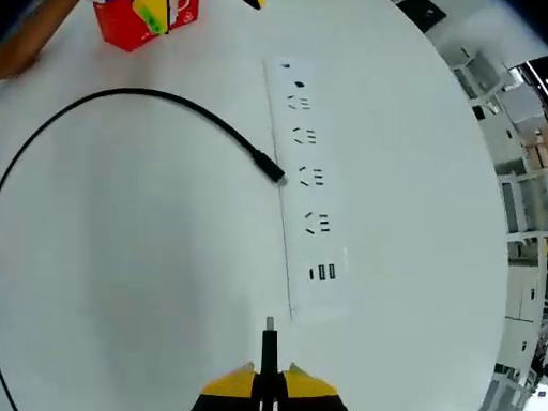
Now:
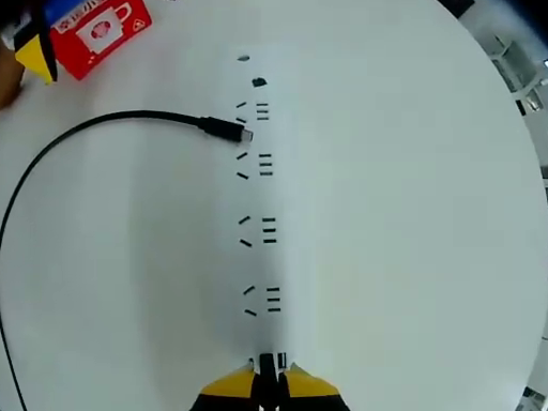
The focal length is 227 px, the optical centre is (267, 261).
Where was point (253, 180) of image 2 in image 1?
[304, 145]
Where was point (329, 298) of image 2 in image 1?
[355, 225]
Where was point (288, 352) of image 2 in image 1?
[334, 265]
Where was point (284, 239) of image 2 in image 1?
[326, 184]
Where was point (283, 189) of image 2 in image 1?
[322, 154]
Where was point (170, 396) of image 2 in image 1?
[236, 323]
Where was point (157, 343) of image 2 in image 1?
[230, 265]
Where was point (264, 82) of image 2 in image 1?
[303, 85]
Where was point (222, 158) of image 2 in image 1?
[282, 129]
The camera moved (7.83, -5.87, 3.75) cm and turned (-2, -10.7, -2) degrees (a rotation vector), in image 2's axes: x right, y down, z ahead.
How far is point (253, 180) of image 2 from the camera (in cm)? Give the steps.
In image 1: (304, 145)
Lens distortion: too large to triangulate
Depth by eye ≈ 13.1 cm
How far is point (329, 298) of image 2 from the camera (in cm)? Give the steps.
In image 1: (355, 225)
Lens distortion: too large to triangulate
Depth by eye ≈ 13.7 cm
